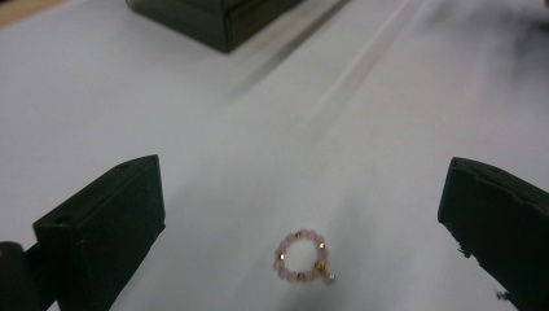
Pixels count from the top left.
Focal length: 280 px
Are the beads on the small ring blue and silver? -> No, pink and gold.
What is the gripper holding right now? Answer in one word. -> Nothing
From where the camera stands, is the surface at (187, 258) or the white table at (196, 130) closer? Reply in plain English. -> Should be the surface at (187, 258).
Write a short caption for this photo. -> Beaded ring between open gripper jaws
